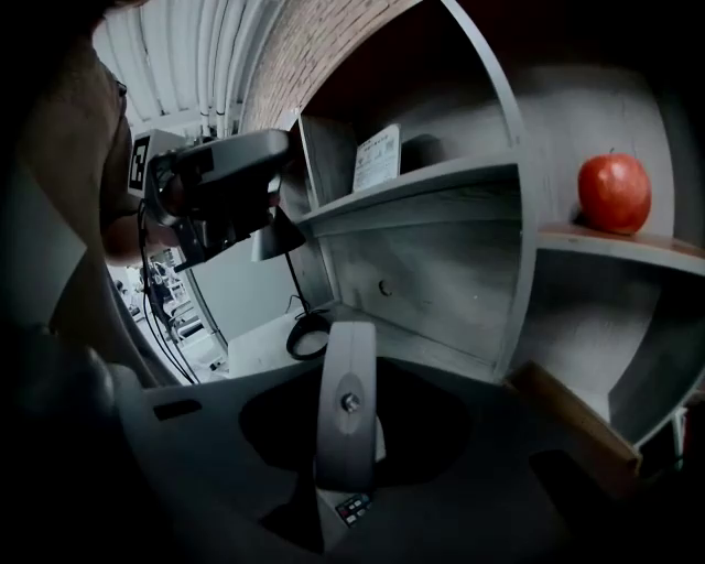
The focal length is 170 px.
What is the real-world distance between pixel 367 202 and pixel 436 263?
0.178 m

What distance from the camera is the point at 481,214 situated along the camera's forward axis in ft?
0.662

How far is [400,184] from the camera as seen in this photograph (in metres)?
0.163

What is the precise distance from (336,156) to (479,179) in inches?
11.03

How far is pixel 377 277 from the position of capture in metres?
0.462

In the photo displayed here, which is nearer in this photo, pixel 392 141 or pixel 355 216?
pixel 392 141

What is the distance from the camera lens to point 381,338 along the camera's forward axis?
1.399 feet

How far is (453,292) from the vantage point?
0.301 meters

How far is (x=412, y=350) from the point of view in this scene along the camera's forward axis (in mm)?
361

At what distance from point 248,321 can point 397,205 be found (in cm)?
84.1

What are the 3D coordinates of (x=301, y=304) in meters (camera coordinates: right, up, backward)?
(-0.248, -0.116, -0.698)

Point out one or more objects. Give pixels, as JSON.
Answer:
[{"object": "red apple", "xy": [614, 192]}]

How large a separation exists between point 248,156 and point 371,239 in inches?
13.82

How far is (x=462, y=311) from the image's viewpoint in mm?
297

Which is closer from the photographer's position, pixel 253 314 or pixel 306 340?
pixel 306 340

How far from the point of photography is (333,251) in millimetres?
587

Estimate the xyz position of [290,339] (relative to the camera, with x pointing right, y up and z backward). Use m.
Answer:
(-0.203, -0.185, -0.459)

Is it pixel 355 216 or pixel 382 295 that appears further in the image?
pixel 382 295
